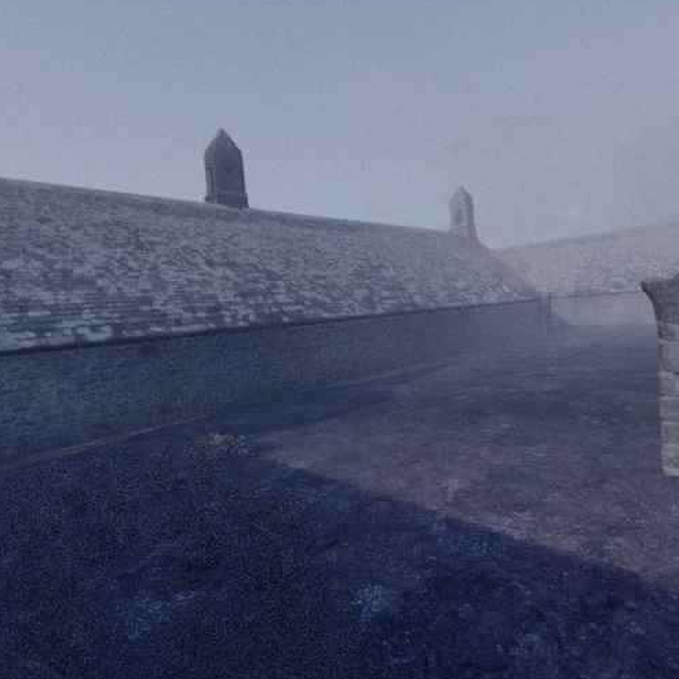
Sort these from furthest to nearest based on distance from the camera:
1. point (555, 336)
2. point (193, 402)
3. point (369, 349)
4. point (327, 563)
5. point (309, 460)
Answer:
point (555, 336) → point (369, 349) → point (193, 402) → point (309, 460) → point (327, 563)

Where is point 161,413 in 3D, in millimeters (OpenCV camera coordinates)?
(-5703, 2376, 14316)

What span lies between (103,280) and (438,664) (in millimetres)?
14849

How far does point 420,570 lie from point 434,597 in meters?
0.50

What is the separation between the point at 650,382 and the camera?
47.8 ft

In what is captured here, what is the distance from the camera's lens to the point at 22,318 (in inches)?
488

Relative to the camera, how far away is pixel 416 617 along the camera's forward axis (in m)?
4.55

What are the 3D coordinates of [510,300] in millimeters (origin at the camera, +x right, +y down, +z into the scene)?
(12028, -2744, 30732)

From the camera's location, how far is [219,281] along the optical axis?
1765 cm

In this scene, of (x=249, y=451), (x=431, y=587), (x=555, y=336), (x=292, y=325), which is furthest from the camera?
(x=555, y=336)

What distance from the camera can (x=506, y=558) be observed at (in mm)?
5435

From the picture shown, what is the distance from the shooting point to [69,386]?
12564 mm

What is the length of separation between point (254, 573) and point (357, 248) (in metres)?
23.1

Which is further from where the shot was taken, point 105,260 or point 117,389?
point 105,260

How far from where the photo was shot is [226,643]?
412cm

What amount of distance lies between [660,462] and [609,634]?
16.8 ft

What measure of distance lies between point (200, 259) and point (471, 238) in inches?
1057

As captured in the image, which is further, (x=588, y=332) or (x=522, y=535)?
(x=588, y=332)

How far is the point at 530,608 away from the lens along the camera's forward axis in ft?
14.9

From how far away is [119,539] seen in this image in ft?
20.8

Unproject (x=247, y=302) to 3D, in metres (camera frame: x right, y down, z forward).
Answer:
(-3.62, -1.48, 17.40)

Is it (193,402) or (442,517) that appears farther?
(193,402)

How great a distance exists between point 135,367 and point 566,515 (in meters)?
12.3
